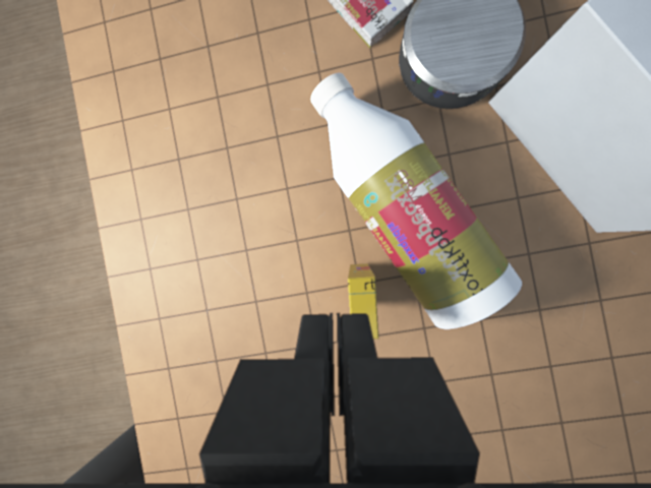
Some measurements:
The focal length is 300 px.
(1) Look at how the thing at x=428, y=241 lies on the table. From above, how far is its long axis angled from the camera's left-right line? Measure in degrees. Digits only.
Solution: 56
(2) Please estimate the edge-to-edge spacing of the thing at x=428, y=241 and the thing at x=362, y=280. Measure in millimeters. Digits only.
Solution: 16
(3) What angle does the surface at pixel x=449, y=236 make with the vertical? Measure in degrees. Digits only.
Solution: 85
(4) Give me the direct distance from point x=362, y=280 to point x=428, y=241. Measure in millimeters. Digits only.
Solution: 56
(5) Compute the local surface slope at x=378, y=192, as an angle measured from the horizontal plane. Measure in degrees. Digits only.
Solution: 31
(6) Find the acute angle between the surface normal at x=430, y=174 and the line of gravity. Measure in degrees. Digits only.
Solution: 32
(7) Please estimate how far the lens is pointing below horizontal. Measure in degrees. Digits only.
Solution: 84
